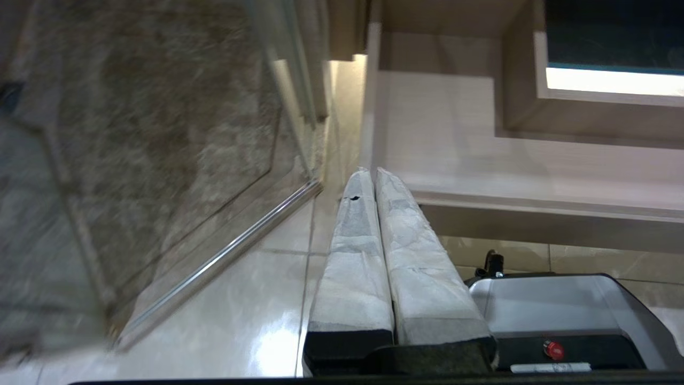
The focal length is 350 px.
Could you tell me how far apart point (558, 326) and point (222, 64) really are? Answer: About 987 millimetres, straight-line.
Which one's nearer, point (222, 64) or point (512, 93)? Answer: That's point (512, 93).
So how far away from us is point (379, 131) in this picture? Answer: Around 641 millimetres.
